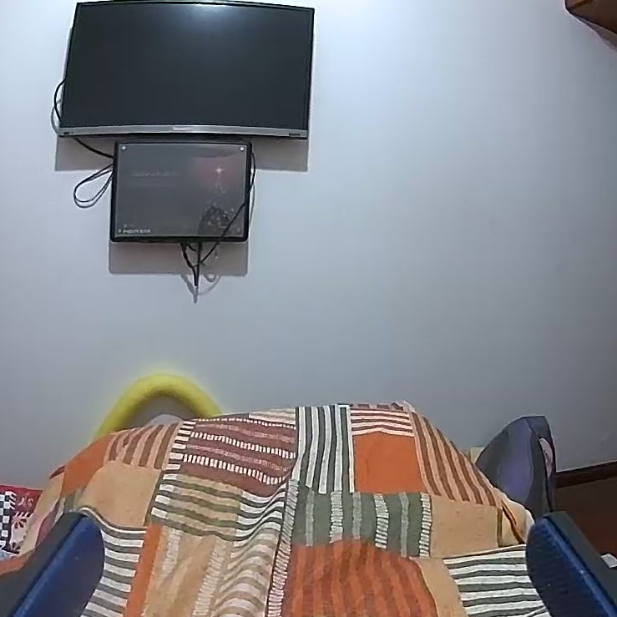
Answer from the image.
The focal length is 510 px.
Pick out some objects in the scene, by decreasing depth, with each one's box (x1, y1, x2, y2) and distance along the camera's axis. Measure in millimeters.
1. dark blue backpack: [477, 417, 556, 519], 1617 mm
2. small black monitor: [110, 139, 253, 243], 1322 mm
3. black flat-screen television: [58, 0, 314, 138], 1212 mm

